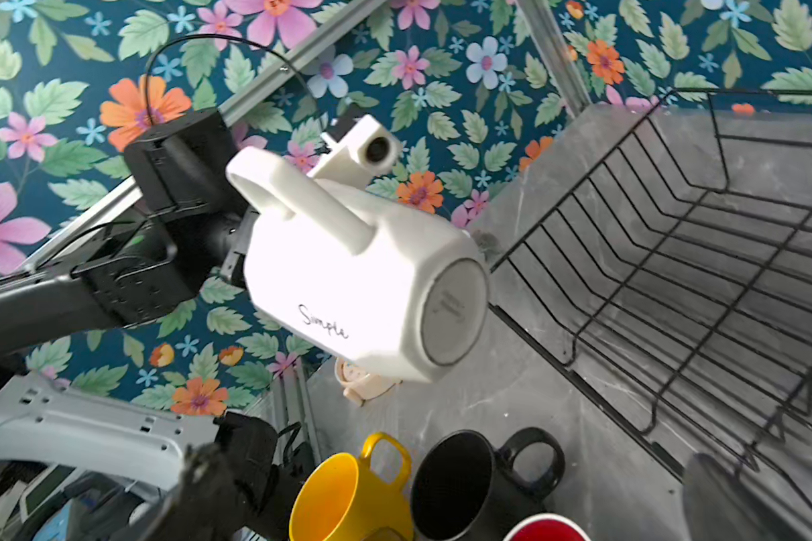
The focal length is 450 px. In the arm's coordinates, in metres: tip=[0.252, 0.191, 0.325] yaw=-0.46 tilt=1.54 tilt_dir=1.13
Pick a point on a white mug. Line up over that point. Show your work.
White mug: pixel (359, 282)
Where the gripper would land: below the picture
Error right in the picture ≈ -0.044 m
Error up in the picture ≈ 0.096 m
Picture right, in the arm's axes = (cos(yaw), sin(yaw)) = (cos(-0.46), sin(-0.46)) = (0.896, -0.444)
Picture up, in the arm's axes = (-sin(yaw), cos(yaw)) = (0.444, 0.896)
Move = error right × picture right + error up × picture up = -0.044 × (0.896, -0.444) + 0.096 × (0.444, 0.896) = (0.003, 0.106) m
Target = tip + move = (0.252, 0.191) + (0.003, 0.106) = (0.255, 0.297) m
Distance to move = √(0.003² + 0.106²) = 0.106 m
Lined up before the move (within 0.02 m)? 0.106 ≥ 0.02, so no
